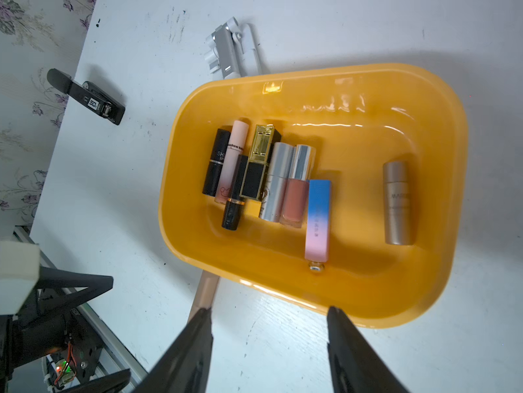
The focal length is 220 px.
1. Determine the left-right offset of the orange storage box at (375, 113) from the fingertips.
3.8 inches right
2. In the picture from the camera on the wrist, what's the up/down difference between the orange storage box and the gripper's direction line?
2.4 inches up
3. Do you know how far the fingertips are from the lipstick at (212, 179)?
about 7.4 inches
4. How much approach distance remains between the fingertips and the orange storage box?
about 5.6 inches
